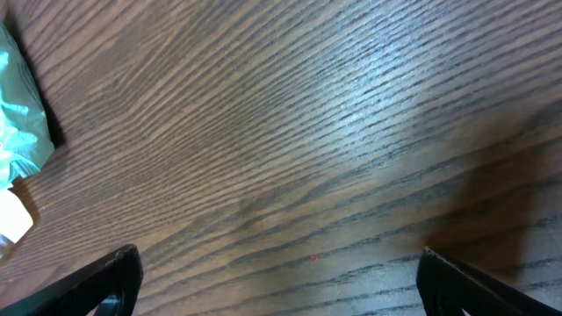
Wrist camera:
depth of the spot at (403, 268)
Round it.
11 centimeters
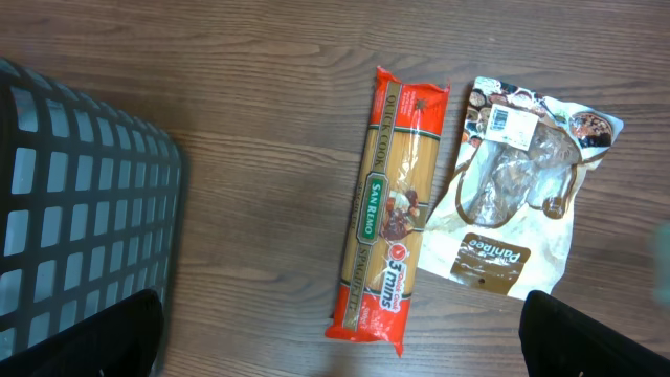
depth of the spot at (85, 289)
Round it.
26 centimeters
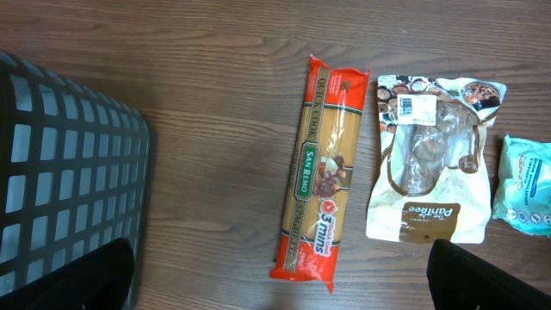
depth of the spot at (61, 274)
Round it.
7 centimeters
